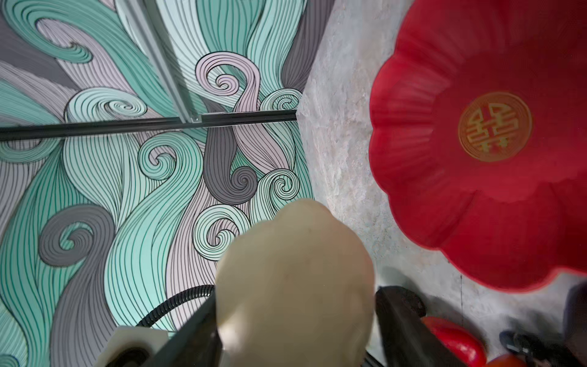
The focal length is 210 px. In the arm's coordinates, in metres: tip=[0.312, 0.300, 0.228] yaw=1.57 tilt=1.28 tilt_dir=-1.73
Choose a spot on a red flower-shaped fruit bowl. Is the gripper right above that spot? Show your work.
Red flower-shaped fruit bowl: at (478, 149)
Spot straight below the gripper: (573, 222)
Offset right in the image: about -0.076 m
Offset up in the image: about 0.040 m
Image right, in the arm's axes = (cos(yaw), sin(yaw)) = (cos(1.57), sin(1.57)) = (0.001, 1.000)
Image up, in the arm's axes = (-sin(yaw), cos(yaw)) = (-1.000, 0.001)
Move = offset right * image right + offset up * image up = -0.076 * (0.001, 1.000) + 0.040 * (-1.000, 0.001) = (-0.040, -0.076) m
Goal = tip + move = (0.312, 0.300) + (-0.040, -0.076) = (0.272, 0.224) m
Length of the move = sqrt((-0.040)^2 + (-0.076)^2) = 0.086 m
Lined up (within 0.02 m)? 0.086 >= 0.02, so no
